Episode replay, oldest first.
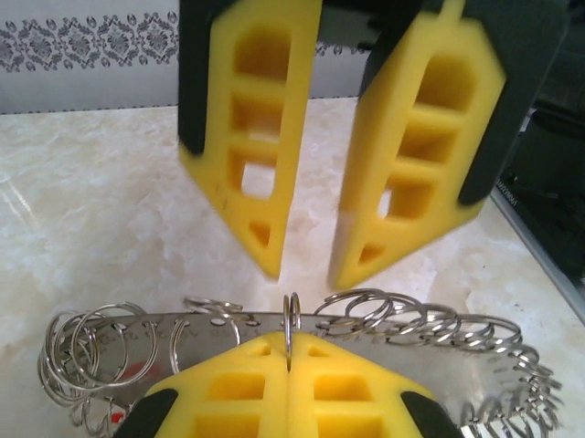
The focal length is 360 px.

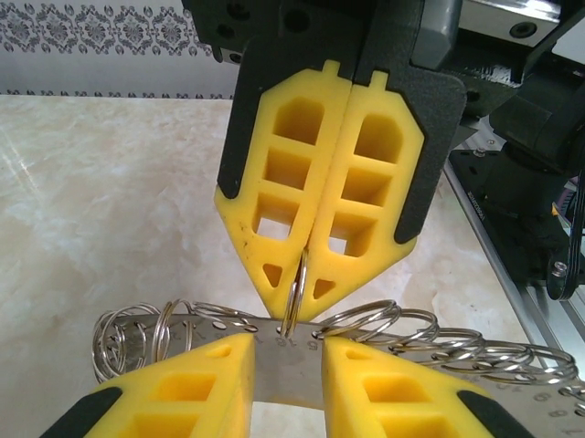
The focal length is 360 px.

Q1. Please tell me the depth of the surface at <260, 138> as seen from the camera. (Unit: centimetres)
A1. approximately 8.5 cm

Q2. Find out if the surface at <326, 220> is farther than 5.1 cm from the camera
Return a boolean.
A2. true

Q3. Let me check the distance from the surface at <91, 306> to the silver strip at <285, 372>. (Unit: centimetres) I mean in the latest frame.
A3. approximately 23.8 cm

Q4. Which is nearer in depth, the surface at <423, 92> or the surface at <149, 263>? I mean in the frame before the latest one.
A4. the surface at <423, 92>

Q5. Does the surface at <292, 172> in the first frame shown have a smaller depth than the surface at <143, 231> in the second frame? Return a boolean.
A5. true

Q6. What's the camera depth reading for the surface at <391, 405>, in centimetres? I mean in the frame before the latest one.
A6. approximately 6.0 cm

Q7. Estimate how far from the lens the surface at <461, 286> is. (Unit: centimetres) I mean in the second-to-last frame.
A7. approximately 24.6 cm

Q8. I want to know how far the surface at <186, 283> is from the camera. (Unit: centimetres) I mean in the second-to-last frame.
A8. approximately 26.1 cm

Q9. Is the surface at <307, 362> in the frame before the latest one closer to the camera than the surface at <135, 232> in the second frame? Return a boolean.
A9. true

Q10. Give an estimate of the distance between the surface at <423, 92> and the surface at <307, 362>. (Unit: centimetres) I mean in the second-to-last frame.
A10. approximately 6.3 cm

